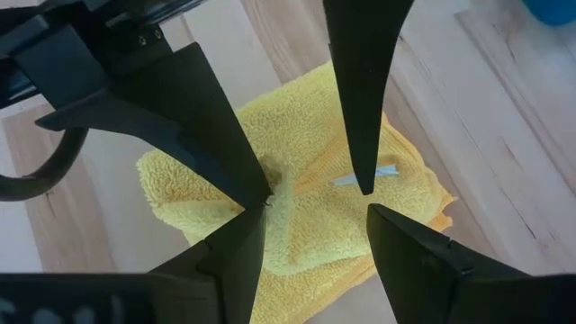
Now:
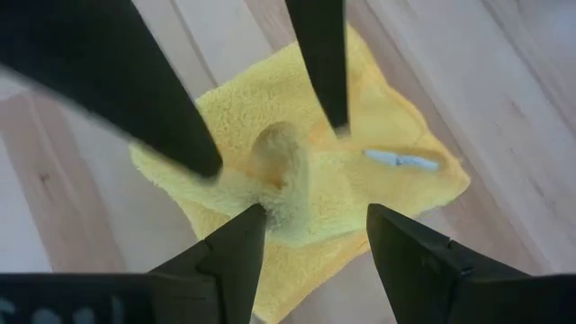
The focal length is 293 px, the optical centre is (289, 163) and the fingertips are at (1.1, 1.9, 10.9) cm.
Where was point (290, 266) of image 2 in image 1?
[286, 294]
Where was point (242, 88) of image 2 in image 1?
[249, 117]
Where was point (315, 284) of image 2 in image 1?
[310, 314]
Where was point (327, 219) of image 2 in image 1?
[313, 248]
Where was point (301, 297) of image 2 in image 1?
out of view
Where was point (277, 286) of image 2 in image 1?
[273, 314]
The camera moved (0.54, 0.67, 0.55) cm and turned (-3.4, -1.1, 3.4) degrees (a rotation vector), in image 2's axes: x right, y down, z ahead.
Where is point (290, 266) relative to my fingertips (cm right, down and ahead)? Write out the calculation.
Same point in image 1: (286, 294)
Lens distortion: small
With the camera's turn undone = (286, 294) rotated by (3.4, 1.1, -3.4) degrees = (299, 273)
Disparity in x = 299 − 290 = 9 px, too small to triangulate
Depth ≈ 17.0 cm
Right of the camera = (x − centre x) × depth / focal length = (290 − 289) × 17.0 / 293 = 0.1 cm
Down from the camera = (y − centre y) × depth / focal length = (266 − 163) × 17.0 / 293 = 6.0 cm
Offset = (right, down, depth) − fingertips = (0.1, 6.0, 17.0) − (1.1, 1.9, 10.9) = (-1.0, 4.1, 6.1) cm
Between the fingers? no
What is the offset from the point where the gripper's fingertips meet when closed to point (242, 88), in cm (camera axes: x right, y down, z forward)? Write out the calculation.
Same point in image 1: (249, 117)
Lens distortion: small
With the camera's turn undone = (249, 117) rotated by (3.4, 1.1, -3.4) degrees = (251, 101)
Disparity in y = 101 − 88 = 13 px
Pixels from centre = 101 − 163 = -62 px
Depth = (focal length × move down − pixels from centre × move ahead) / disparity = (293 × 0.67 − (-62) × 0.55) / 13 = (196.31 − (-34.1)) / 13 = 230.41 / 13 = 17.7 cm
Right of the camera = (x − centre x) × depth / focal length = (242 − 289) × 17.7 / 293 = -2.8 cm
Down from the camera = (y − centre y) × depth / focal length = (88 − 163) × 17.7 / 293 = -4.5 cm
Offset = (right, down, depth) − fingertips = (-2.8, -4.5, 17.7) − (1.1, 1.9, 10.9) = (-3.9, -6.4, 6.8) cm
Between the fingers? no
